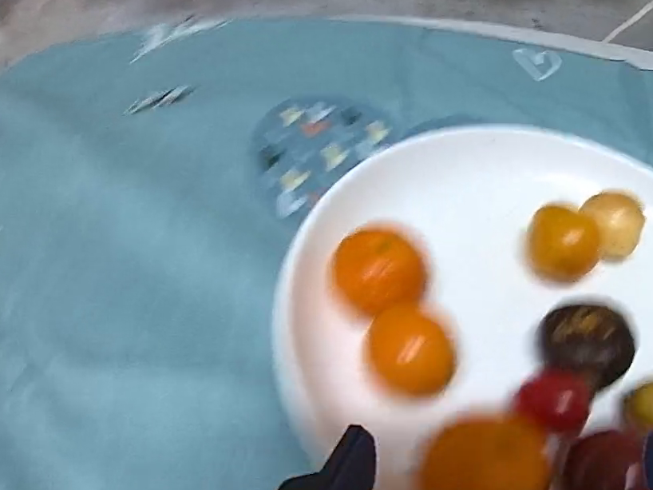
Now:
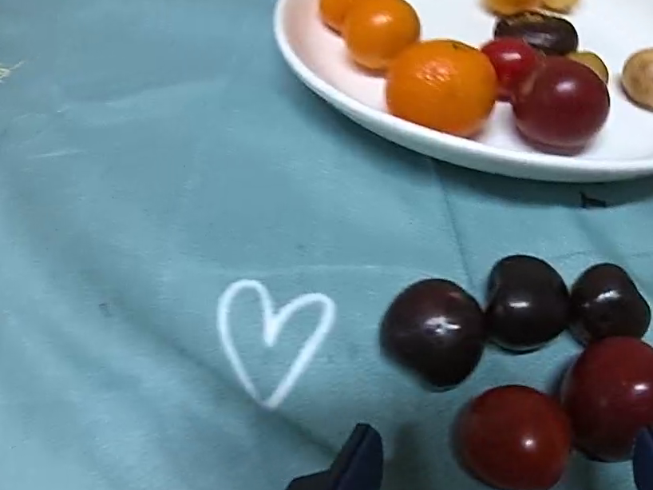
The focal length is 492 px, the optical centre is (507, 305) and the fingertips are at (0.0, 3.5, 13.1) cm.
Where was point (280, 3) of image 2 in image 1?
[283, 270]
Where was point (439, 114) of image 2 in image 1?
out of view
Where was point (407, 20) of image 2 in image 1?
[441, 350]
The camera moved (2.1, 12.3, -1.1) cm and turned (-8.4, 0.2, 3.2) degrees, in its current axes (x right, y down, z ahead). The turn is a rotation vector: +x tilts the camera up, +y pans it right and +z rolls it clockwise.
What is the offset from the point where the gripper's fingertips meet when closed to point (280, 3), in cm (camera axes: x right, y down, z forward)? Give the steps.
In image 1: (283, 270)
Lens distortion: too large to triangulate
Estimated depth ≈ 19.0 cm
Right of the camera ≈ -11.2 cm
Down from the camera ≈ -14.9 cm
Offset = (right, down, depth) - fingertips = (-11.2, -14.9, 19.0) - (0.0, 3.5, 13.1) = (-11.2, -18.4, 5.9) cm
Between the fingers? no
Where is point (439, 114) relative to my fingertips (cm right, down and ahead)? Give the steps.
In image 1: out of view, so can't triangulate
Estimated depth ≈ 17.4 cm
Right of the camera ≈ -2.6 cm
Down from the camera ≈ -7.2 cm
Offset = (right, down, depth) - fingertips = (-2.6, -7.2, 17.4) - (0.0, 3.5, 13.1) = (-2.6, -10.7, 4.3) cm
Between the fingers? no
